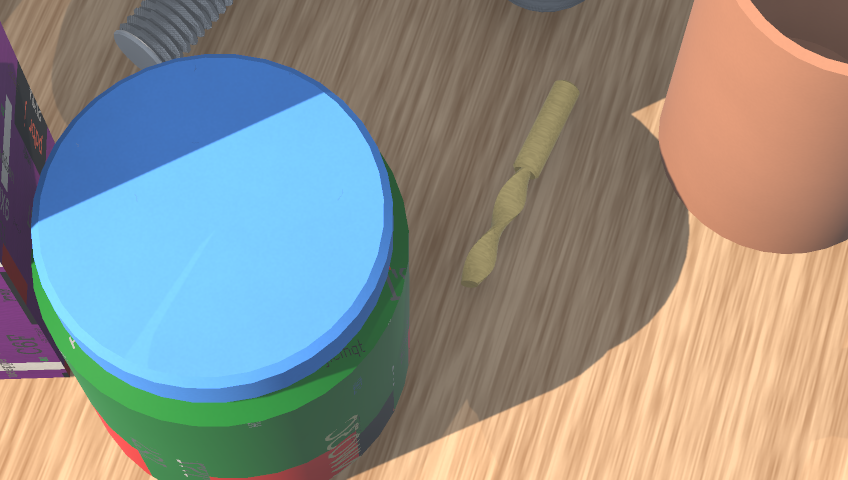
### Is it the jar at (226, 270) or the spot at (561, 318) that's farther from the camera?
the spot at (561, 318)

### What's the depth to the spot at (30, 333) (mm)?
460 mm

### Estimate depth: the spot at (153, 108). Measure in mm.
414 mm

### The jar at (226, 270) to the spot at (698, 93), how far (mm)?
139 mm

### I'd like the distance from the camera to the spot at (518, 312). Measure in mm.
504 mm

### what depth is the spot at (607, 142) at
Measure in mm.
523 mm

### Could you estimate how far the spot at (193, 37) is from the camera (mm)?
518 mm

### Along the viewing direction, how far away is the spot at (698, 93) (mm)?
465 mm

